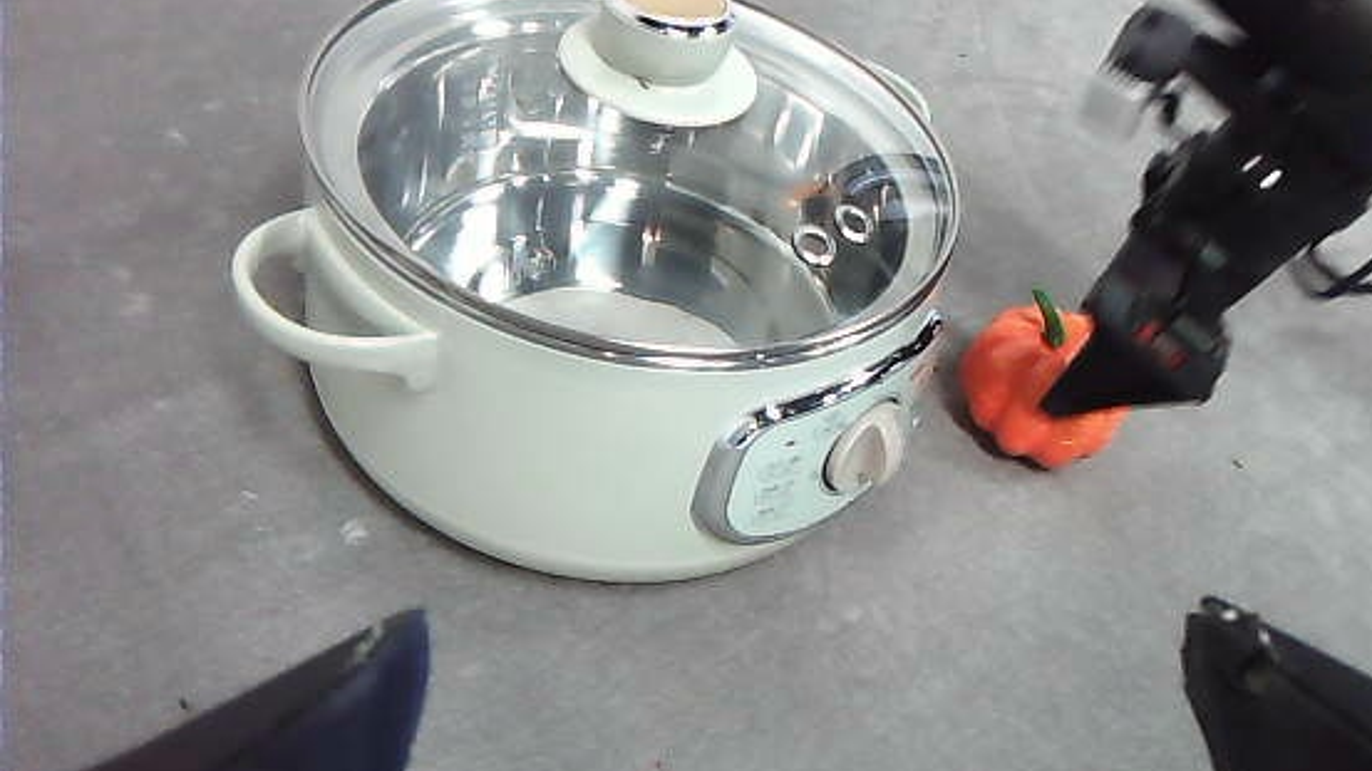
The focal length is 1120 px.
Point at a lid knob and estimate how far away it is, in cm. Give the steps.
Location: (653, 53)
Endpoints: (599, 12), (752, 88)
Apparent span = sqrt((752 - 599)^2 + (88 - 12)^2) = 171 px
Actual span ≈ 5.8 cm
Distance = focal length * actual span / apparent span = 1120 * 5.8 / 171 = 38.0 cm
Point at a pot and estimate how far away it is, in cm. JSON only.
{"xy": [621, 239], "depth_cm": 53.6}
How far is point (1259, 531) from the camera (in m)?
0.56
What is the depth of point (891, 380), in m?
0.41
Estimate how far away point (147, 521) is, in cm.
42.1
